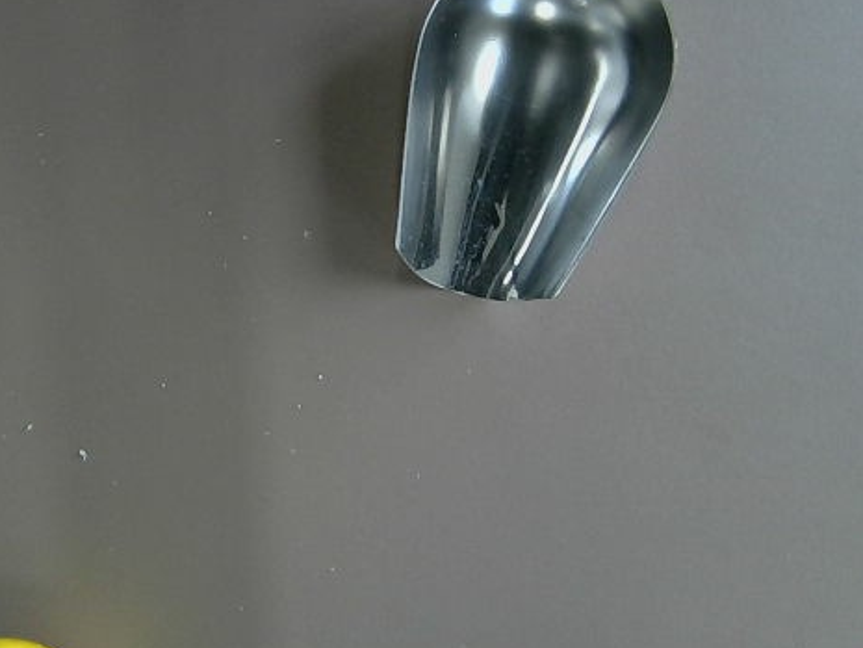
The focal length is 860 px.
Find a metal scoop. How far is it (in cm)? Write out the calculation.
Pixel: (542, 75)
Edge pixels: (425, 21), (671, 66)
Span in the image = sqrt((671 - 425)^2 + (66 - 21)^2) = 250 px
Real span: about 9.5 cm
Distance from the camera = focal length * real span / span in the image = 860 * 9.5 / 250 = 32.7 cm
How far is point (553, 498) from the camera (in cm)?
37.9
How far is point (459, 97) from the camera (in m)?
0.35
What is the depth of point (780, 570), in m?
0.38
